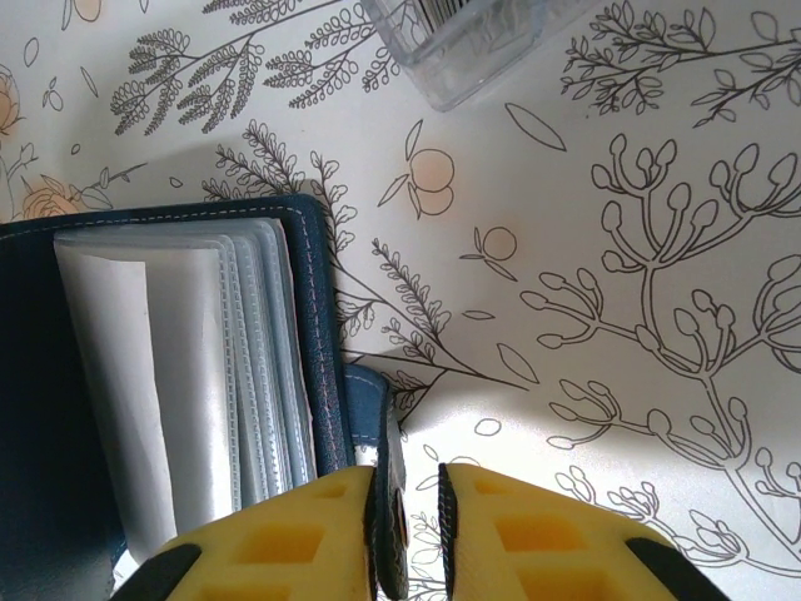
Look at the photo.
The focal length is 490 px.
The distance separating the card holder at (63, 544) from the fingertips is 9.2 centimetres.
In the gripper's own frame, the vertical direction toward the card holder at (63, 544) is down.
